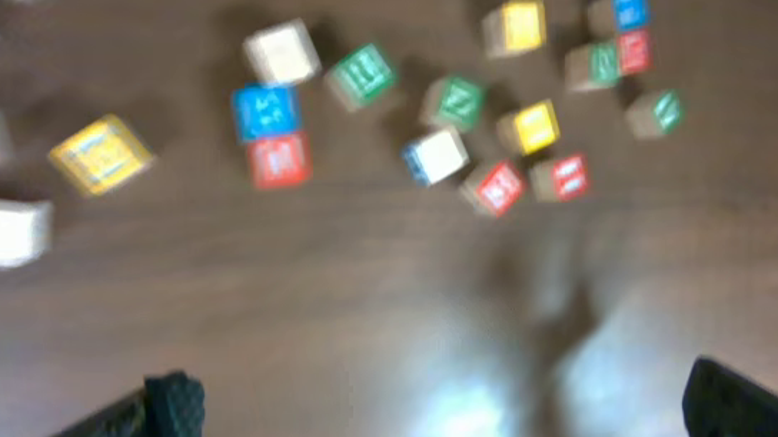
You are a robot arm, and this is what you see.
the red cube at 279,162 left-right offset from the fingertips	9.4 cm left
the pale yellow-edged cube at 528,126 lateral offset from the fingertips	7.8 cm right
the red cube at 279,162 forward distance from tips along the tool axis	21.4 cm
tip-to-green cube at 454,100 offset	1.9 cm right / 1.0 cm up / 27.3 cm forward
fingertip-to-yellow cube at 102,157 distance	25.8 cm
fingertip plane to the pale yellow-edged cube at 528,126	29.2 cm
